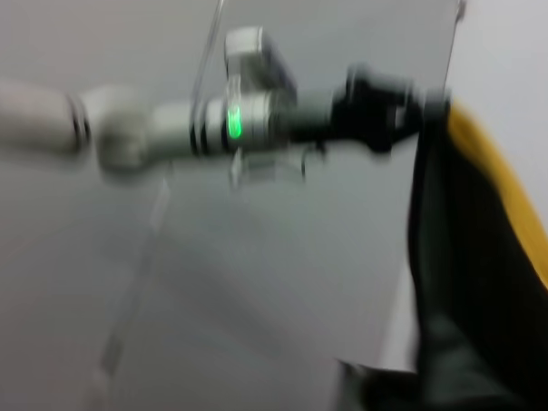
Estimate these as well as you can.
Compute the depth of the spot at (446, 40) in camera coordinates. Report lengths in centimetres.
Roughly 89.5 centimetres
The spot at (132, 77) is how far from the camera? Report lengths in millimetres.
Roughly 670 millimetres
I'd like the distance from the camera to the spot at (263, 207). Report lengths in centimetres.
Roughly 71.8 centimetres
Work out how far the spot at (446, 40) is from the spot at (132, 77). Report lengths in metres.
Roughly 0.518 metres
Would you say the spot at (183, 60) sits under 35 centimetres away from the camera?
No
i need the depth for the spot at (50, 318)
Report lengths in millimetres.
Roughly 588 millimetres
